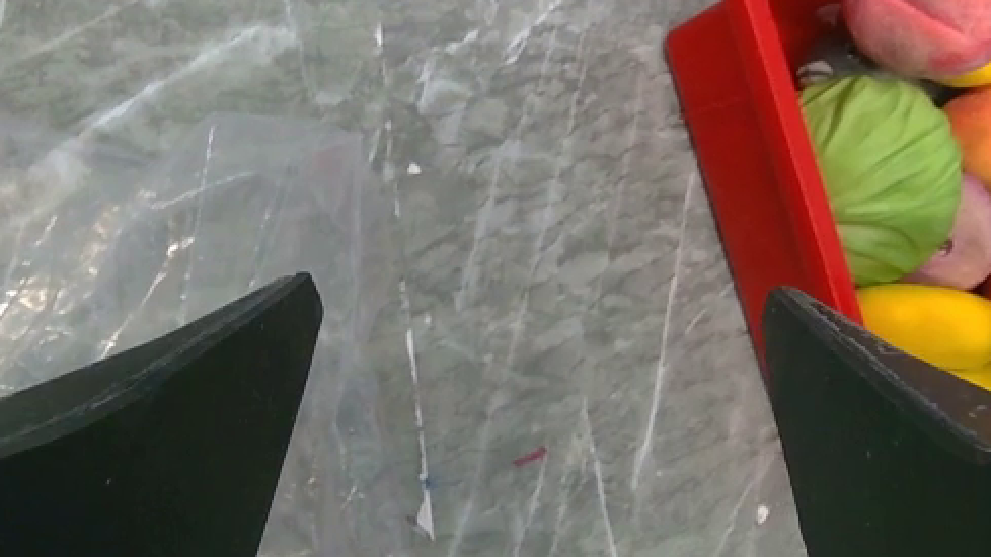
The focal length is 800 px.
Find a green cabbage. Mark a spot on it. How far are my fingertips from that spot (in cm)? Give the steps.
Where the fingertips would meet: at (537, 300), depth: about 14.9 cm
Green cabbage: at (884, 140), depth: about 33.5 cm
Ahead = object depth - fingertip depth = 33.5 - 14.9 = 18.6 cm
Right of the fingertips: about 14.0 cm
Down from the fingertips: about -4.5 cm
Distance = sqrt(ahead^2 + right^2 + down^2) = sqrt(18.6^2 + 14.0^2 + (-4.5)^2) = 23.7 cm
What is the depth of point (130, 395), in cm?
8.9
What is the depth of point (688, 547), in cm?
37.2
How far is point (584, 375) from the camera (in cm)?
35.4
